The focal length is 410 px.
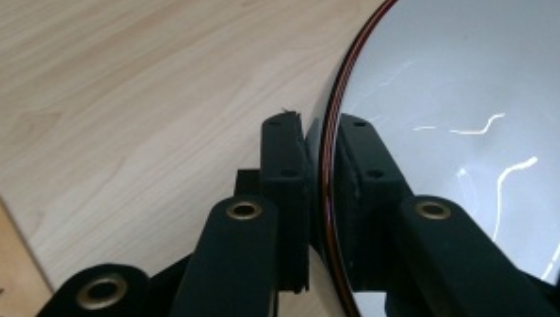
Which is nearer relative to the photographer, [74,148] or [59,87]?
[74,148]

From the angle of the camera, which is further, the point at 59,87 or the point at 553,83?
the point at 59,87

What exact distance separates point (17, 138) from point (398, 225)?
31.6 centimetres

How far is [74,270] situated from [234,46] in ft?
0.674

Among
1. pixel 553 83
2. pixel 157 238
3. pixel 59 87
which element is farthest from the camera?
pixel 59 87

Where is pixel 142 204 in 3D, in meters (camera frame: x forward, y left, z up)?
(0.286, 0.096, -0.032)

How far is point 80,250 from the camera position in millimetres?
273

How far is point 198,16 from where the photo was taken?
353 mm

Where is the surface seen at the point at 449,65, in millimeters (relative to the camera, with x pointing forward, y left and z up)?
(160, -67, 37)

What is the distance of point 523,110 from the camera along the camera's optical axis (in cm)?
16.8

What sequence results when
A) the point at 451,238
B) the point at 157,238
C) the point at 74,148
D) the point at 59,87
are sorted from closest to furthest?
1. the point at 451,238
2. the point at 157,238
3. the point at 74,148
4. the point at 59,87

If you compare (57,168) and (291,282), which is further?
(57,168)

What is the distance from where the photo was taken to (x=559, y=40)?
15.5cm

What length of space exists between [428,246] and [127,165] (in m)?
0.268

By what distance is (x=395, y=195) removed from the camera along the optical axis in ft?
0.271

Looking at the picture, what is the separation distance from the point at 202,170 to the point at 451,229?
0.792 feet

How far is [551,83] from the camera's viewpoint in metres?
0.164

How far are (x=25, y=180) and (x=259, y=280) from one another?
292mm

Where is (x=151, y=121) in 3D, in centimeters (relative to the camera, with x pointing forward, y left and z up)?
(31.2, 9.7, 2.8)

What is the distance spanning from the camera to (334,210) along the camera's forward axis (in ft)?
0.309

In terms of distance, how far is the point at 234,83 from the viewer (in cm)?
32.5

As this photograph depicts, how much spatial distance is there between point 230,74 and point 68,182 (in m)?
0.144

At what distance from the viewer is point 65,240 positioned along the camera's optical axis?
0.276 m
